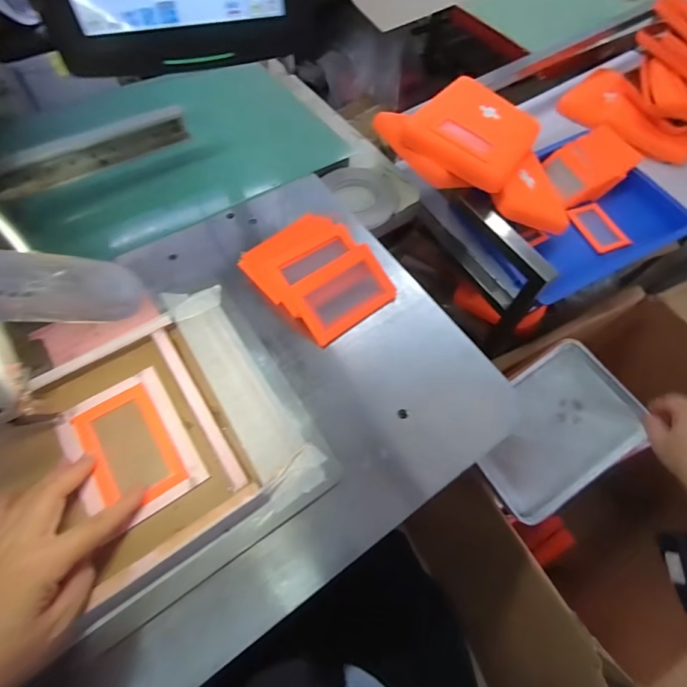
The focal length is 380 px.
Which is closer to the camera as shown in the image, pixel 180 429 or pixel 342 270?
pixel 180 429

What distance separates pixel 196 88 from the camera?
0.546m

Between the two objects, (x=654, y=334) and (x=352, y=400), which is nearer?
(x=352, y=400)

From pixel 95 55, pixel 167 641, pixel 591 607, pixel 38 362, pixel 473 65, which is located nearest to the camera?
pixel 167 641

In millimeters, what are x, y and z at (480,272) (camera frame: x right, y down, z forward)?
(243, -126, 670)

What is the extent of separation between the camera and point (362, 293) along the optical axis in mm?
411

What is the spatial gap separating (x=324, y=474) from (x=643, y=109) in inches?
35.43

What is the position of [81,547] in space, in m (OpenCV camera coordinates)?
(-0.178, 0.138, 0.258)

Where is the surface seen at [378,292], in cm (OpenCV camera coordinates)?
(3.9, -5.6, 41.6)

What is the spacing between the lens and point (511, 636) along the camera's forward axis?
21.53 inches

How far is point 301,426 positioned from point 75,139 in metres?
0.444

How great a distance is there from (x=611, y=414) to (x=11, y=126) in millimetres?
958

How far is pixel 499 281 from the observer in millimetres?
647

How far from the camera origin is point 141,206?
530 millimetres

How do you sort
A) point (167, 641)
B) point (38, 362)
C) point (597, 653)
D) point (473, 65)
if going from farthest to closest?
point (473, 65) > point (597, 653) > point (38, 362) > point (167, 641)

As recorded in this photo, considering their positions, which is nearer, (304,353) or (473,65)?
(304,353)

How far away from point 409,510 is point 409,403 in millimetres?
96

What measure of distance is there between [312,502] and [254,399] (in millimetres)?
106

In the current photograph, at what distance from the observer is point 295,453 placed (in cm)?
33.5

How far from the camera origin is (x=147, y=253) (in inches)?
16.16

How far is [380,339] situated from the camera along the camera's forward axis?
15.70 inches

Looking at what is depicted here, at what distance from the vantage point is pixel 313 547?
30.7 centimetres

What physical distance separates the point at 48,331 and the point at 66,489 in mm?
172
